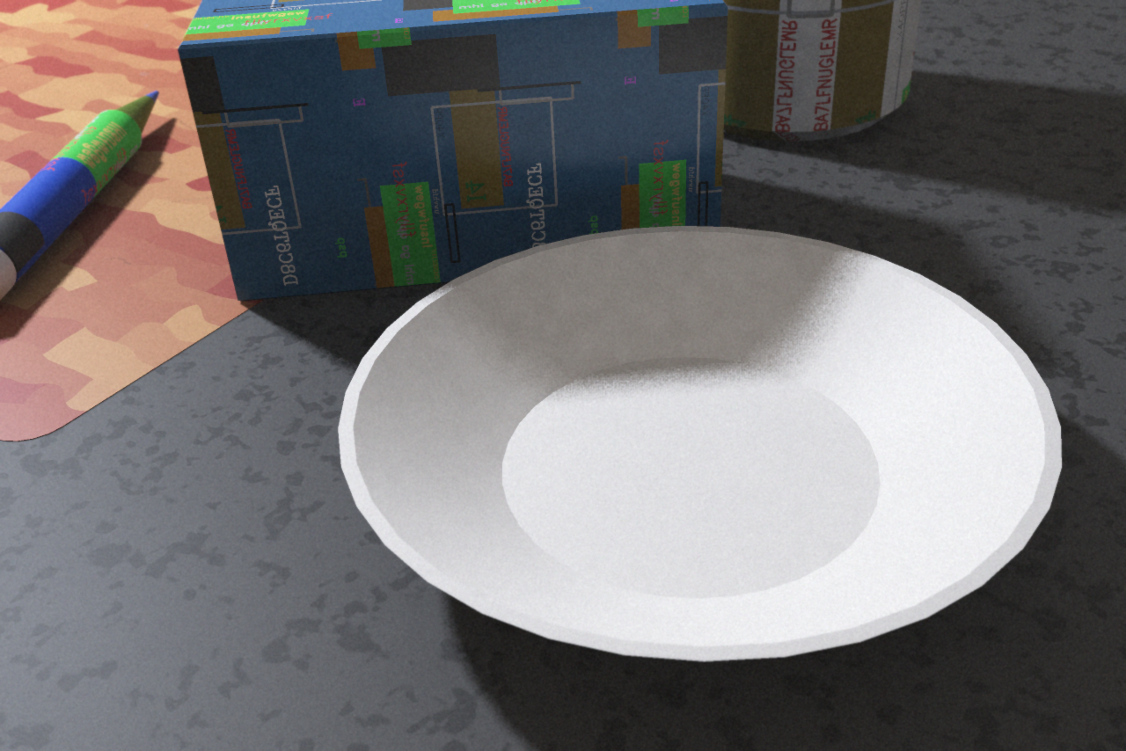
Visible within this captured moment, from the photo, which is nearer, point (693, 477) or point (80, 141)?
point (693, 477)

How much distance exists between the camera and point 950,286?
12.39 inches

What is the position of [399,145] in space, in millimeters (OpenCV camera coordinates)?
(-42, -59, 303)

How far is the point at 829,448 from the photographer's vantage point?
0.835ft

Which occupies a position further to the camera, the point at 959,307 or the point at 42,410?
the point at 42,410

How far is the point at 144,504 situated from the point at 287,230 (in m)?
0.089

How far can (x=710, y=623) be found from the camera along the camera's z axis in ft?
0.667

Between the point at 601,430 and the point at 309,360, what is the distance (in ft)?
0.273

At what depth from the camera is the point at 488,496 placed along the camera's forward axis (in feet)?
0.800

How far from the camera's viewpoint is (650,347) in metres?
0.287

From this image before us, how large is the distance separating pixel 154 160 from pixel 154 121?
0.118ft

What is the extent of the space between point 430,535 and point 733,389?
90 mm

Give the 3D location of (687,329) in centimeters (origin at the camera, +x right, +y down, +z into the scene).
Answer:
(3.1, -1.1, 28.9)

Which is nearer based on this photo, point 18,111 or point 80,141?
point 80,141

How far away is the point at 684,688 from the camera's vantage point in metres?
0.208

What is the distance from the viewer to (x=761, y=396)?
27.1cm

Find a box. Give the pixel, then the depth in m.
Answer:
(448, 131), 0.302 m

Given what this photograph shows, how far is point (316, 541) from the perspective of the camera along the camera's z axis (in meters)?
0.244
